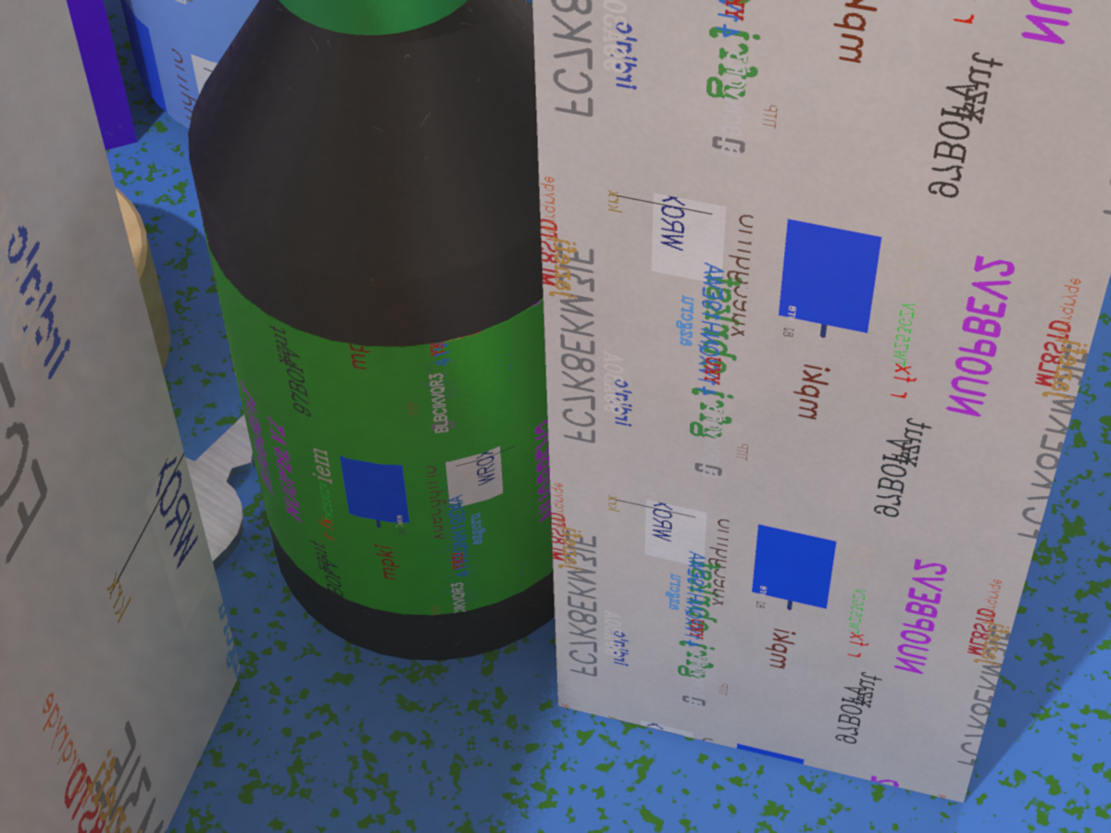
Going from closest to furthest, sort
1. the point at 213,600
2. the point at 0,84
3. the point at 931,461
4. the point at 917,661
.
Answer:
the point at 0,84, the point at 931,461, the point at 917,661, the point at 213,600

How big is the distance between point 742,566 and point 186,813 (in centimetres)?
10.6

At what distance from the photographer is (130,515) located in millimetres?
310

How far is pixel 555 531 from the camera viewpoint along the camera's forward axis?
328 millimetres

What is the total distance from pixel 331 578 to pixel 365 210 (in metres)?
0.090

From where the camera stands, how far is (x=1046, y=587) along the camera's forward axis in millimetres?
384

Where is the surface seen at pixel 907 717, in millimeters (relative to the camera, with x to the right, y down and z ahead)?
(55, 47, 342)

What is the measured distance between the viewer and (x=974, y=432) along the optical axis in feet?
0.926

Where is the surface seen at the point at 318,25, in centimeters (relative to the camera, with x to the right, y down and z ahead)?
(-3.1, -5.1, 28.3)

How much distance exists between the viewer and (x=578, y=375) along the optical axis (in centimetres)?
29.6

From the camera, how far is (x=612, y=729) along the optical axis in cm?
36.8

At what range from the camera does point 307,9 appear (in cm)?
28.2

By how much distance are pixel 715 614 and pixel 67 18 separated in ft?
0.450

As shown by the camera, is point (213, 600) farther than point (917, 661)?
Yes

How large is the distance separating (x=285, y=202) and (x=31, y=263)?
45mm

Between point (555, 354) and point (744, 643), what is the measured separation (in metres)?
0.069

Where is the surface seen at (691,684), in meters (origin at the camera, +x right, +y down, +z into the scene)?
(0.022, 0.044, 0.352)

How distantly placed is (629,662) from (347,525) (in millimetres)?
51

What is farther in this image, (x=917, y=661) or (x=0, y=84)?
(x=917, y=661)

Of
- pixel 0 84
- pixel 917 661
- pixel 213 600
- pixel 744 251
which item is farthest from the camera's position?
pixel 213 600

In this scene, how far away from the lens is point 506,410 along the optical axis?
32.7 centimetres

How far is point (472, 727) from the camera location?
369 millimetres
